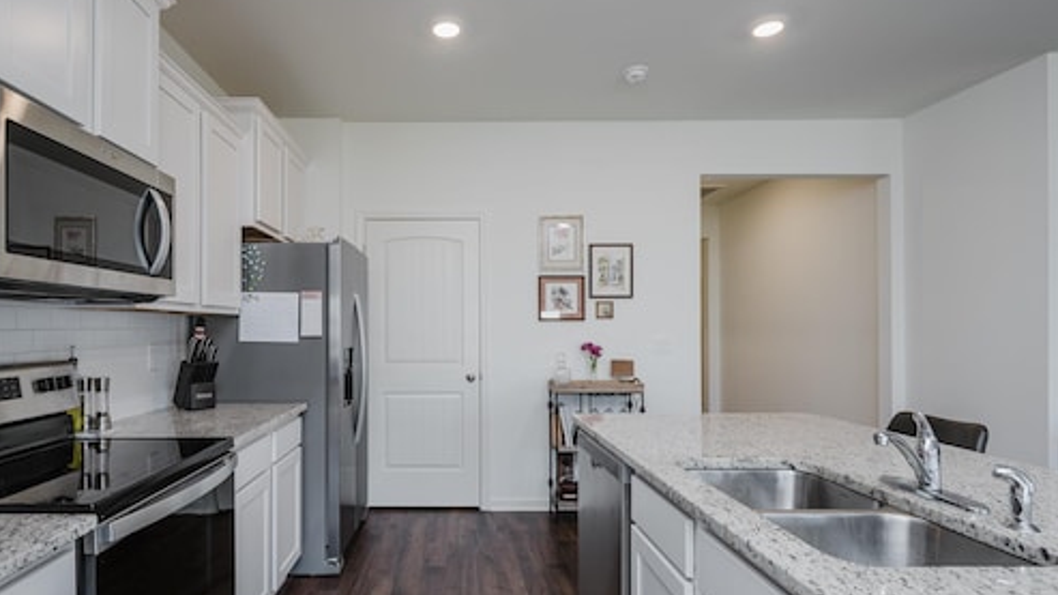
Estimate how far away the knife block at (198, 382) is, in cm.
266.4
